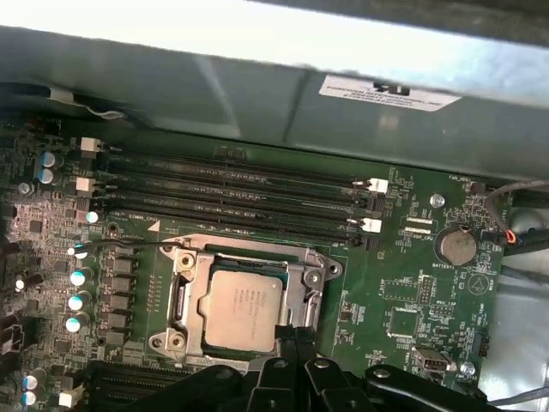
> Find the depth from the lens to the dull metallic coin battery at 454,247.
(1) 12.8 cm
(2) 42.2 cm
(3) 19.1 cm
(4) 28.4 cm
3
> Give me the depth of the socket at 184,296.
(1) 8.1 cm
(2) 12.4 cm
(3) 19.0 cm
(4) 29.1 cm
3
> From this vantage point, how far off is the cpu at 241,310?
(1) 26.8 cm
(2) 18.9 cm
2
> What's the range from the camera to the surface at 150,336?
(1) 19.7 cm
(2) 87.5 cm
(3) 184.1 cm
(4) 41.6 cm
1
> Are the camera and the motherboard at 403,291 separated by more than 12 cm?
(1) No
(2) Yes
2
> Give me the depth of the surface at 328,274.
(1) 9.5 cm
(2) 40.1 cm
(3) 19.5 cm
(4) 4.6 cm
3
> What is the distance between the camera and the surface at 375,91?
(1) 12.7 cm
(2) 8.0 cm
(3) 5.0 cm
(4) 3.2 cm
2
